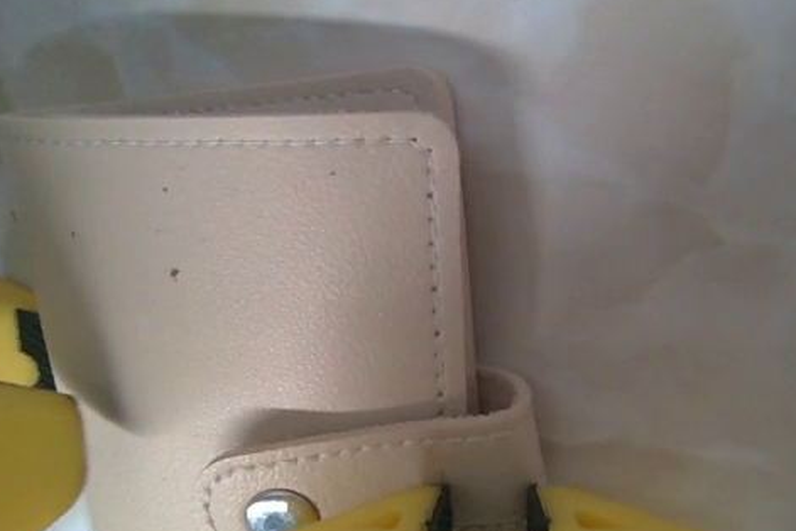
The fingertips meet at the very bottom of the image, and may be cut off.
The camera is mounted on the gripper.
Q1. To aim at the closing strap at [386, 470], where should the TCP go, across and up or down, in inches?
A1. The lateral and vertical move bringing the gripper in line with the closing strap at [386, 470] is 0.5 inches to the left and 0.4 inches up.

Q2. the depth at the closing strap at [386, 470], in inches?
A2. The closing strap at [386, 470] has a depth from the camera of 3.4 inches.

